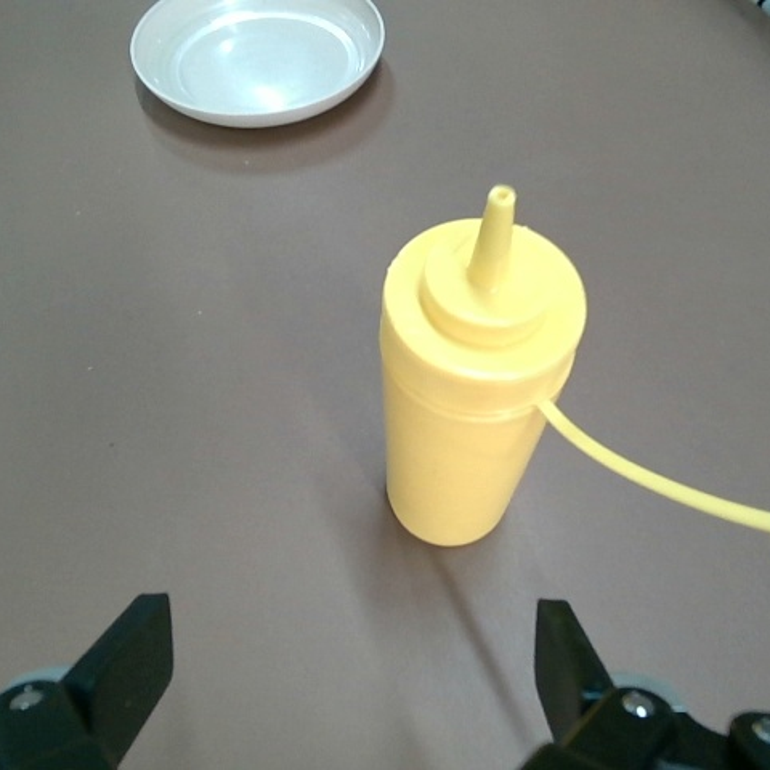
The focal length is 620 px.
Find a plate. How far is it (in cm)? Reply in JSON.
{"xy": [233, 63], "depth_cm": 50.0}
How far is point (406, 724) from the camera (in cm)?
26.9
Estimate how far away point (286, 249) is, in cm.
40.6
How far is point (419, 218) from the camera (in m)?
0.418
